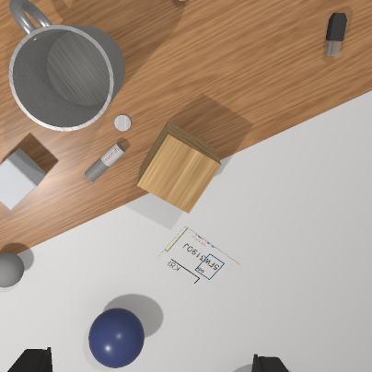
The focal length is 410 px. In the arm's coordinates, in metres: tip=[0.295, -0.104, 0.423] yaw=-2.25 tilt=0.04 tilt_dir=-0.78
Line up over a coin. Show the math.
Coin: at (122, 122)
Where the gripper would land: (159, 122)
Gap right in the image: about -0.040 m
Gap up in the image: about 0.000 m
Image right, in the arm's axes = (cos(yaw), sin(yaw)) = (cos(-2.25), sin(-2.25)) = (-0.628, -0.778)
Image up, in the arm's axes = (-sin(yaw), cos(yaw)) = (0.778, -0.628)
Move = gap right * image right + gap up * image up = -0.040 * (-0.628, -0.778) + 0.000 * (0.778, -0.628) = (0.025, 0.031) m
Target = tip + move = (0.295, -0.104) + (0.025, 0.031) = (0.320, -0.073) m
Distance to move = sqrt(0.025^2 + 0.031^2) = 0.040 m
Already lined up (within 0.02 m)? 0.040 >= 0.02, so no
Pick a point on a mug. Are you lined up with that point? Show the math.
Mug: at (63, 70)
Where the gripper would land: (159, 122)
Gap right in the image: about -0.102 m
Gap up in the image: about 0.053 m
Image right, in the arm's axes = (cos(yaw), sin(yaw)) = (cos(-2.25), sin(-2.25)) = (-0.628, -0.778)
Image up, in the arm's axes = (-sin(yaw), cos(yaw)) = (0.778, -0.628)
Move = gap right * image right + gap up * image up = -0.102 * (-0.628, -0.778) + 0.053 * (0.778, -0.628) = (0.105, 0.046) m
Target = tip + move = (0.295, -0.104) + (0.105, 0.046) = (0.400, -0.058) m
Distance to move = sqrt(0.105^2 + 0.046^2) = 0.115 m
Lined up (within 0.02 m)? 0.115 >= 0.02, so no
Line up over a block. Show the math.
Block: at (177, 167)
Where the gripper would land: (159, 122)
Gap right in the image: about 0.019 m
Gap up in the image: about -0.030 m
Image right, in the arm's axes = (cos(yaw), sin(yaw)) = (cos(-2.25), sin(-2.25)) = (-0.628, -0.778)
Image up, in the arm's axes = (-sin(yaw), cos(yaw)) = (0.778, -0.628)
Move = gap right * image right + gap up * image up = 0.019 * (-0.628, -0.778) + (-0.030) * (0.778, -0.628) = (-0.035, 0.004) m
Target = tip + move = (0.295, -0.104) + (-0.035, 0.004) = (0.260, -0.100) m
Distance to move = sqrt((-0.035)^2 + 0.004^2) = 0.035 m
Already lined up (within 0.02 m)? 0.035 >= 0.02, so no
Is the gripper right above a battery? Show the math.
Battery: at (105, 162)
Where the gripper would land: (159, 122)
Gap right in the image: about -0.058 m
Gap up in the image: about -0.041 m
Image right, in the arm's axes = (cos(yaw), sin(yaw)) = (cos(-2.25), sin(-2.25)) = (-0.628, -0.778)
Image up, in the arm's axes = (-sin(yaw), cos(yaw)) = (0.778, -0.628)
Move = gap right * image right + gap up * image up = -0.058 * (-0.628, -0.778) + (-0.041) * (0.778, -0.628) = (0.005, 0.071) m
Target = tip + move = (0.295, -0.104) + (0.005, 0.071) = (0.300, -0.033) m
Distance to move = sqrt(0.005^2 + 0.071^2) = 0.071 m
Lined up (within 0.02 m)? 0.071 >= 0.02, so no
